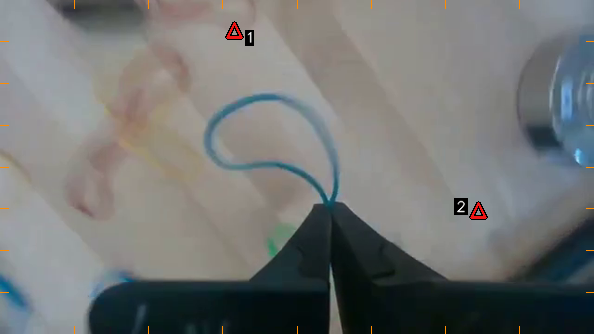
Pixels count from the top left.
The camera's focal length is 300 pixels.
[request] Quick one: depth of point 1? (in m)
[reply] 0.251
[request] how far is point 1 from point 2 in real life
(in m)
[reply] 0.273
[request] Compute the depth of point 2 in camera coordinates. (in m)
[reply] 0.281
